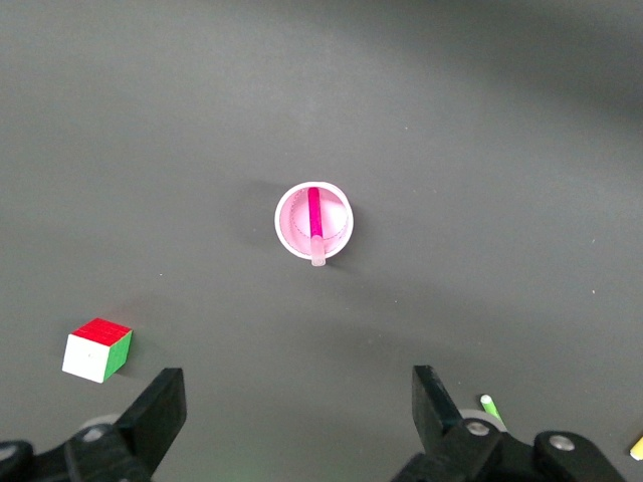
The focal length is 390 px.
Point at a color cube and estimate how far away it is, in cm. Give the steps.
Location: (96, 348)
Edges: (67, 340), (125, 359)
Apparent size = √((125 - 67)² + (359 - 340)²) = 61 px
Real size ≈ 8.5 cm
Depth = focal length · real size / apparent size = 390 · 8.5 / 61 = 54.3 cm
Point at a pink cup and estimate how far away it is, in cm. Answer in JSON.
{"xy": [291, 215], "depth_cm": 53.0}
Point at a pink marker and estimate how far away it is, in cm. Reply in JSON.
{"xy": [317, 253], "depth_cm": 45.6}
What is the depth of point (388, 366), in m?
0.58
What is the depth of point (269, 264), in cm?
56.1
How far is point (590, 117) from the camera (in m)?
0.49
